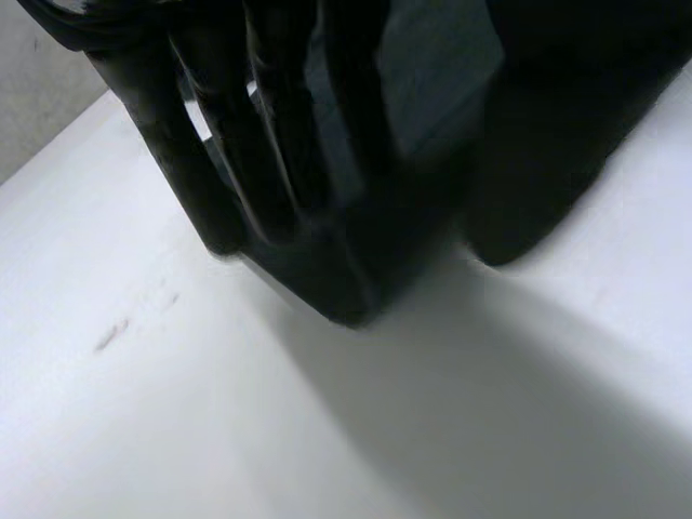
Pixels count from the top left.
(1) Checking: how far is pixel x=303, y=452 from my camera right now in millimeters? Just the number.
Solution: 163
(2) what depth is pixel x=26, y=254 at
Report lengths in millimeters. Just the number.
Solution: 416
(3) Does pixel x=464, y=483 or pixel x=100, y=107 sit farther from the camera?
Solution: pixel x=100, y=107
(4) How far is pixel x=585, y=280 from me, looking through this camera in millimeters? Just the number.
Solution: 153
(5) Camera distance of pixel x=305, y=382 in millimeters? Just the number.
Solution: 181
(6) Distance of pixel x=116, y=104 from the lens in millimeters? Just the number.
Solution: 592
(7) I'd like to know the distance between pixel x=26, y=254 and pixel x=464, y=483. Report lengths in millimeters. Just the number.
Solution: 460
